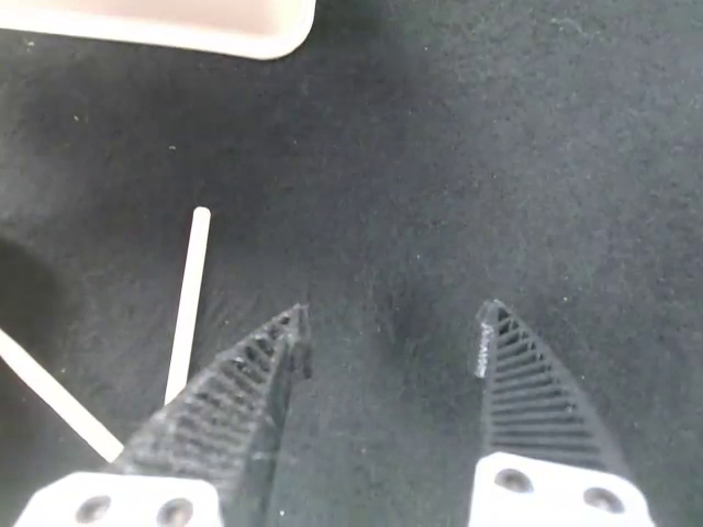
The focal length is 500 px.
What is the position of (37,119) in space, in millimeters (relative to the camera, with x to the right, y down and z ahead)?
(-110, -49, 179)

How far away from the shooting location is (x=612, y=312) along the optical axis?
17.3 cm

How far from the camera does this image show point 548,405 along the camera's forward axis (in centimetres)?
9.4

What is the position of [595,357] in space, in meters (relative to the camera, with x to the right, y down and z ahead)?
(0.085, 0.034, 0.170)

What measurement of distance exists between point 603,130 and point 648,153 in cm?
1.8

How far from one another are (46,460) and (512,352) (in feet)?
0.492

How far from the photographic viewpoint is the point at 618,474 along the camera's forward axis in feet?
0.260

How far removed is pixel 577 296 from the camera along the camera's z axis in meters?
0.173

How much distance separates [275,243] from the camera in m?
0.173

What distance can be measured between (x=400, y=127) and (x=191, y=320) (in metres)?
0.100

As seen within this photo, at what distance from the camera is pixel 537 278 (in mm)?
174

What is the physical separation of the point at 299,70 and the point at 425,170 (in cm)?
5.9

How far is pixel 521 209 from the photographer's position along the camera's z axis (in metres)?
0.177

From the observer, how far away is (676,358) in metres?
0.171

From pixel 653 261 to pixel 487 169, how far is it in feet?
0.217

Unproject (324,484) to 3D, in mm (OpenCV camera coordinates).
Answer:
(-7, 74, 161)

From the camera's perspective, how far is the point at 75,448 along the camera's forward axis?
16.2cm

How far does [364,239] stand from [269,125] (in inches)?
2.11
